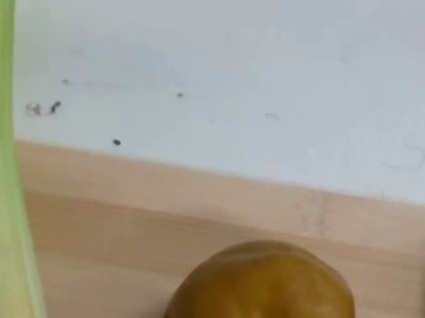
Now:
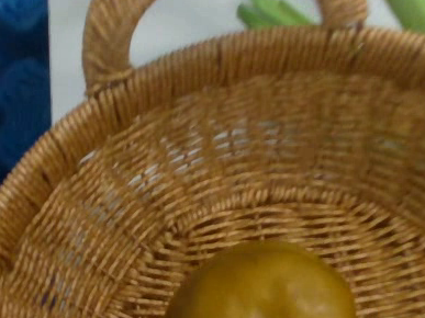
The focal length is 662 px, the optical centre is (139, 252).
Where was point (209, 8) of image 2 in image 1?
out of view
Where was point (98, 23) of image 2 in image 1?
out of view
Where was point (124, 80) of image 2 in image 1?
out of view
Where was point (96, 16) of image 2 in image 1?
out of view
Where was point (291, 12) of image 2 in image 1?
out of view
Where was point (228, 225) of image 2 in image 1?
out of view
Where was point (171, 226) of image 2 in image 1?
out of view
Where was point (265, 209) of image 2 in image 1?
out of view
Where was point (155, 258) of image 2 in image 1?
out of view
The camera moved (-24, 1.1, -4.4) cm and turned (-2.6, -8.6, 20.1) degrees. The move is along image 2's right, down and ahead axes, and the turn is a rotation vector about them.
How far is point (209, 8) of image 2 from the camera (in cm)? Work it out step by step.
Same point in image 1: out of view, so can't triangulate
Estimated depth ≈ 36.4 cm
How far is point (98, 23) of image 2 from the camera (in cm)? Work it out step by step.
Same point in image 1: out of view, so can't triangulate
Estimated depth ≈ 25.8 cm
